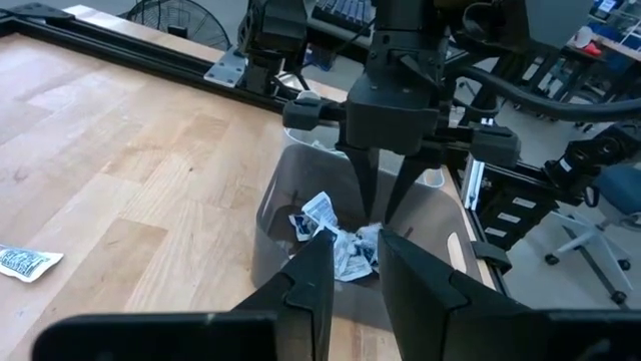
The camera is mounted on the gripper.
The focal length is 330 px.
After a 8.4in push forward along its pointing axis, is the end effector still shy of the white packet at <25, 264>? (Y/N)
N.
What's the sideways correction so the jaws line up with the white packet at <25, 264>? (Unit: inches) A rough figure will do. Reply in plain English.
The horizontal offset in the image from the tool tip to the white packet at <25, 264> is 9in to the left.
